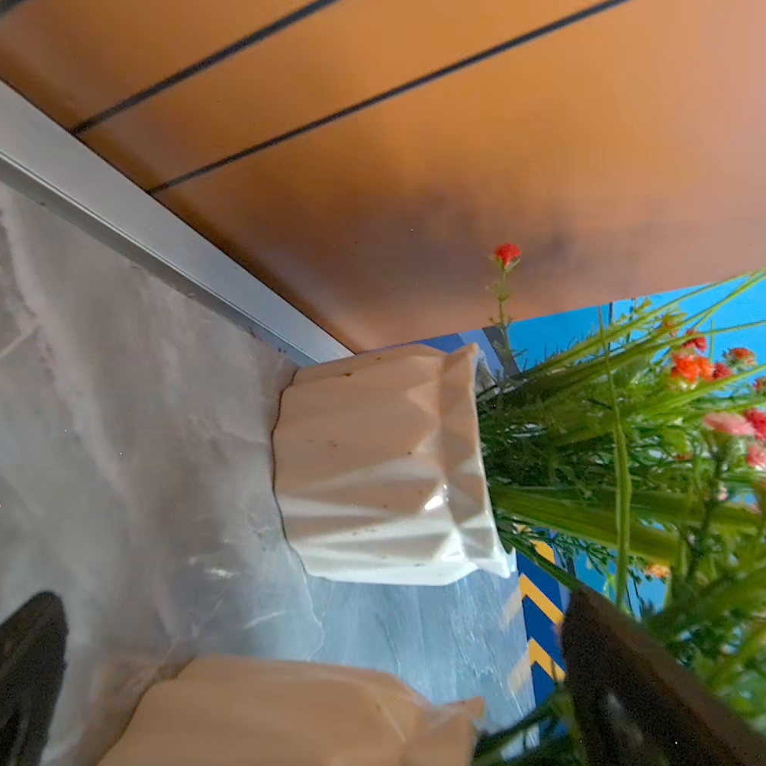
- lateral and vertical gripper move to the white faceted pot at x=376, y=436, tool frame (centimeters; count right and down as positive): (2.2, 3.1)
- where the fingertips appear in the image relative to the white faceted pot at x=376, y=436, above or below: below
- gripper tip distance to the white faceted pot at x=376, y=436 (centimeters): 9.8
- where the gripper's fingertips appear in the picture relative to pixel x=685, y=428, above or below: below
